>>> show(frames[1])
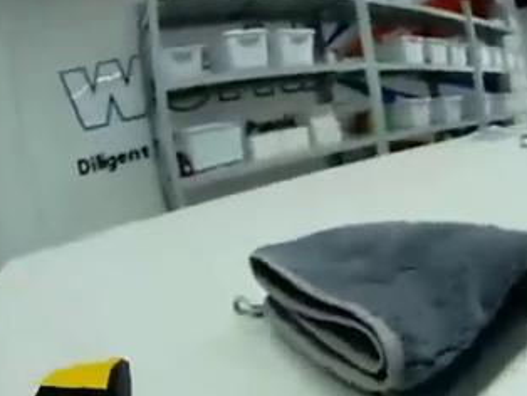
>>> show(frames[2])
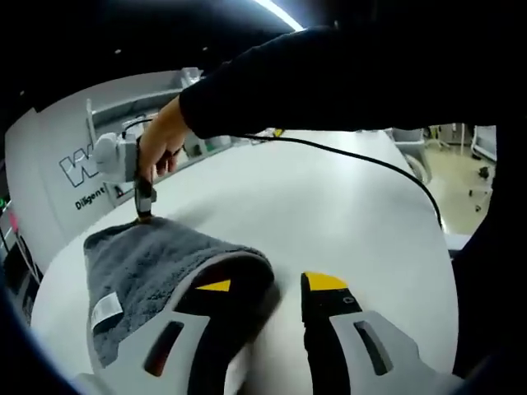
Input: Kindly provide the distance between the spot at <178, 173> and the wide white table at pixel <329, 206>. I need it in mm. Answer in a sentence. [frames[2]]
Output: The distance of the spot at <178, 173> from the wide white table at pixel <329, 206> is about 1024 millimeters.
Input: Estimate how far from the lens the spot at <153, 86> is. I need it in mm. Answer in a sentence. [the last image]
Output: The distance from the camera to the spot at <153, 86> is 2156 millimeters.
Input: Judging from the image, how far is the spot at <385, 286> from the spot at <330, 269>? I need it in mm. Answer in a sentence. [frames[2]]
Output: The distance from the spot at <385, 286> to the spot at <330, 269> is 46 millimeters.
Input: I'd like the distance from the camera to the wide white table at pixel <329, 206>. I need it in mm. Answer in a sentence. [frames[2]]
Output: From the lens, the wide white table at pixel <329, 206> is about 203 millimeters away.
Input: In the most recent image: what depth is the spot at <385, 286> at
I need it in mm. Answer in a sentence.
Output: The spot at <385, 286> appears at a camera distance of 88 millimeters.
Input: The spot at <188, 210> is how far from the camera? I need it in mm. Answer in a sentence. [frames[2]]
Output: The z-distance from the camera to the spot at <188, 210> is 326 millimeters.
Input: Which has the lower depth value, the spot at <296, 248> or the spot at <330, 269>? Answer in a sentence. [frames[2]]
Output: Looking at the spot at <296, 248> and the spot at <330, 269>, the camera sits closer to the spot at <330, 269>.
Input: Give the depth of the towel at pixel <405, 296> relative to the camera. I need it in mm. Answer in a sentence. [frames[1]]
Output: The range from the camera to the towel at pixel <405, 296> is 189 millimeters.
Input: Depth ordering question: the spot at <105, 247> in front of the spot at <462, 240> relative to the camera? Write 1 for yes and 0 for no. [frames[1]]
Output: 0
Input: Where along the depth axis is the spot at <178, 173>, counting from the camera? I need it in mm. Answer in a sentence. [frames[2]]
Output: The spot at <178, 173> sits 994 millimeters from the camera.
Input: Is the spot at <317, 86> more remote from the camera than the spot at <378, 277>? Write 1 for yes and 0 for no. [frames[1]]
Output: 1
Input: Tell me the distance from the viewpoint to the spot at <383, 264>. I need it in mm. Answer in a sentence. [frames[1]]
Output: The spot at <383, 264> is at a depth of 232 millimeters.
